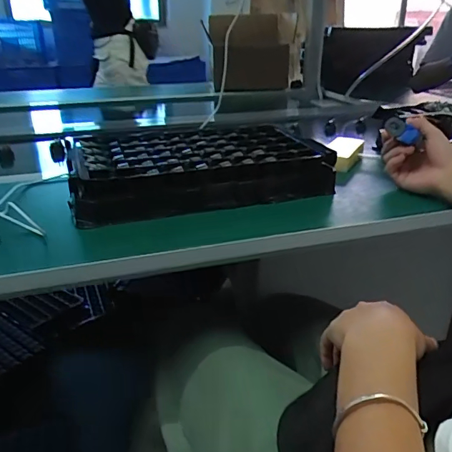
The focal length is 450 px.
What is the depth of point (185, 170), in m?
0.66
